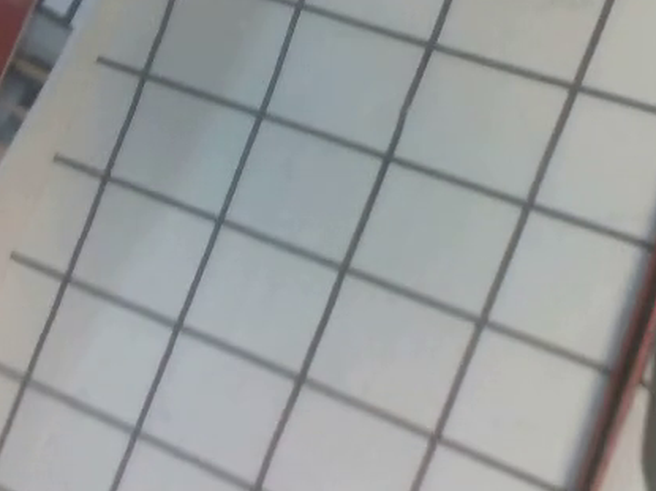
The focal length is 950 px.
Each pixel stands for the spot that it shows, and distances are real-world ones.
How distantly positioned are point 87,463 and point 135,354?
0.134 ft

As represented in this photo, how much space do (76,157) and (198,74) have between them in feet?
0.187

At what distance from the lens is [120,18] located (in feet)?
1.172

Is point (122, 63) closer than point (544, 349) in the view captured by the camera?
No

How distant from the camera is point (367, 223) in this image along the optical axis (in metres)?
0.316

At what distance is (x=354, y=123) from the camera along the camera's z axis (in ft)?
1.053

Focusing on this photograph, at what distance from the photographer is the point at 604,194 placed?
28.9 centimetres

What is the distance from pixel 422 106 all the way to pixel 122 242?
0.398 ft

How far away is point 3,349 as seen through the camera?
0.365 meters

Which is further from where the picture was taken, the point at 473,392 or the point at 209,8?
the point at 209,8

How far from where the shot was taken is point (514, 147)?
30.0 centimetres

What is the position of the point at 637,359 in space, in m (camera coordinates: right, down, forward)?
(0.090, 0.033, 0.276)

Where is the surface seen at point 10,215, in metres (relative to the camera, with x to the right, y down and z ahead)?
(-0.114, -0.011, 0.351)

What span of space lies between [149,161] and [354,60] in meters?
0.085

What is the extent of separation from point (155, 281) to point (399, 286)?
0.091 metres

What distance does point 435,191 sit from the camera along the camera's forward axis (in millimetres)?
308

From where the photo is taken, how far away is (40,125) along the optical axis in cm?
34.3

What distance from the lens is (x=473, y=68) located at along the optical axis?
0.306 metres

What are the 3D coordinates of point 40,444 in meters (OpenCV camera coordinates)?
(-0.103, 0.071, 0.351)

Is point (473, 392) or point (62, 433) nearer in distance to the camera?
point (473, 392)

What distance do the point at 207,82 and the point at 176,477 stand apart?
0.454 feet
